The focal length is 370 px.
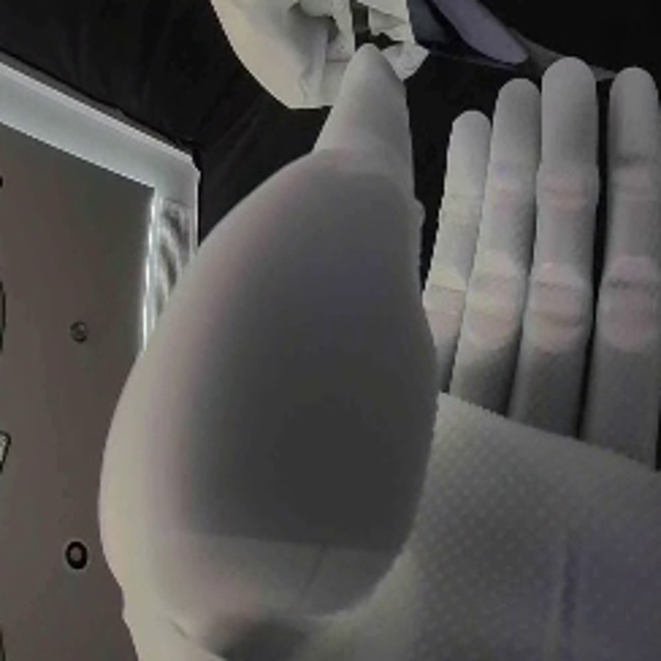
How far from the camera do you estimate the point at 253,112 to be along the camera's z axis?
4.394ft

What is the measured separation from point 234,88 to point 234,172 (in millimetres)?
293

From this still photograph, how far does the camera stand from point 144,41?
114.1cm

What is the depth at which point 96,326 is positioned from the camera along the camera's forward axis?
48.53 inches

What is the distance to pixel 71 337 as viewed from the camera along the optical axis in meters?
1.16

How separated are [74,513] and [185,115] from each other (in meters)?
1.36

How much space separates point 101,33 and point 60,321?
2.864 feet

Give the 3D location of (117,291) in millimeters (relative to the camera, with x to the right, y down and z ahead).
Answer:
(-825, -85, 1315)

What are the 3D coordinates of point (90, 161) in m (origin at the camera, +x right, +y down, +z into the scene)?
(-1.019, -0.502, 1.295)

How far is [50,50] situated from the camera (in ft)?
3.52

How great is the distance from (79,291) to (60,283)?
2.95 inches

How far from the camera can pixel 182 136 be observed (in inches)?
62.79

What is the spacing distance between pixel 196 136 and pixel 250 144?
451 millimetres

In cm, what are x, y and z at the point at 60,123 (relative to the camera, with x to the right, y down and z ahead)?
(-115.2, -60.9, 121.0)

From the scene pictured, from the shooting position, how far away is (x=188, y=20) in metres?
1.10

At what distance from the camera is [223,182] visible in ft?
4.83

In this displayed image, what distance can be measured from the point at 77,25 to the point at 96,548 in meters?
1.50

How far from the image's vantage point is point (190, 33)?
1146 millimetres
